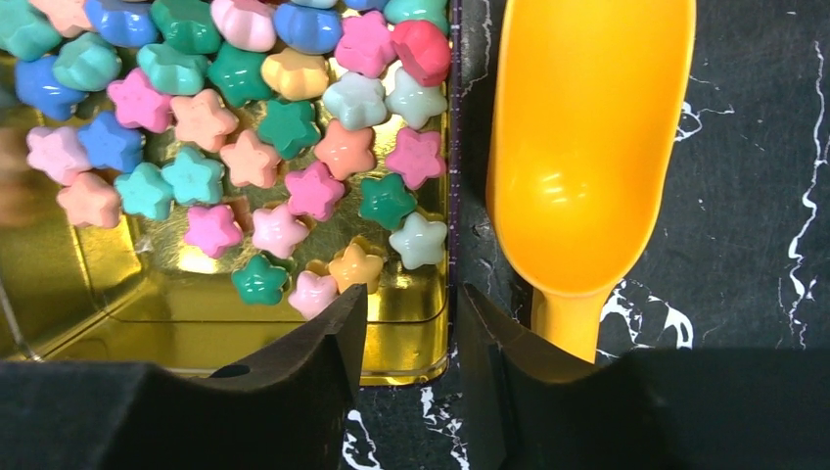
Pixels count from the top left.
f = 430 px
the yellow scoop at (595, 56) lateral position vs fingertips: 6 cm to the right
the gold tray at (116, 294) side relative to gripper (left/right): left
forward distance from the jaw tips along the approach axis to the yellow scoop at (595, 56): 4 cm
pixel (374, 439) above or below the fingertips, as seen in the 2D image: below
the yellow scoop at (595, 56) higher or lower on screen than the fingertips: higher
